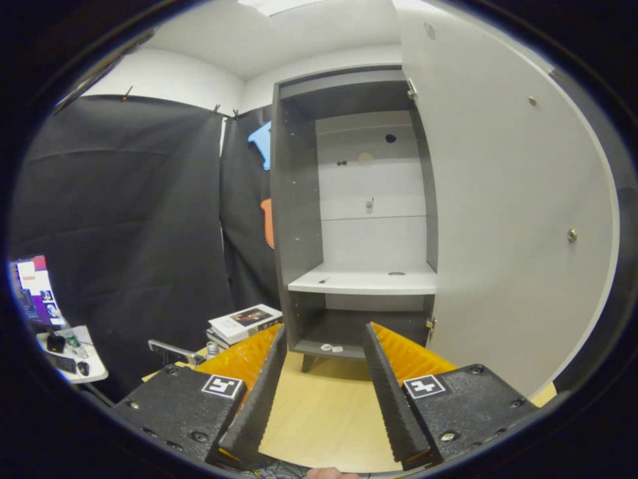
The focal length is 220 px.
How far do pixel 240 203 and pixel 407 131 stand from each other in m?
0.91

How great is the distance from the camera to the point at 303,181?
603 millimetres

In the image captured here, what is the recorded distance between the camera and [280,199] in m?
0.49

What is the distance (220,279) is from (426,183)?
1114 millimetres

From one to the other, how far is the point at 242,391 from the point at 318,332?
0.58 meters

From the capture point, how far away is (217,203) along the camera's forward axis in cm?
111.3

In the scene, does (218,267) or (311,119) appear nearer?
(311,119)

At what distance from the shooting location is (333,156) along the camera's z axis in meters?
0.70

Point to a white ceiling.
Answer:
(296,33)

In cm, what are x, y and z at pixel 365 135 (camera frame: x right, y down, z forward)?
(15.8, -41.2, 65.2)

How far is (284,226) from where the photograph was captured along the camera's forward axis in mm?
501

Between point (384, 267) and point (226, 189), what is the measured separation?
0.98 m

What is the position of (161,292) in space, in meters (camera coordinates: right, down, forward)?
(-0.788, 0.292, 0.826)

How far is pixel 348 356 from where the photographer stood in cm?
44.7

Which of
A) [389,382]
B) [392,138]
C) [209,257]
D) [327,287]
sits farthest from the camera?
[209,257]

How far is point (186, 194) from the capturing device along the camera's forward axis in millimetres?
964

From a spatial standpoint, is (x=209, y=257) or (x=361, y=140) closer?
(x=361, y=140)

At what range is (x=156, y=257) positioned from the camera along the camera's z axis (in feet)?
2.74
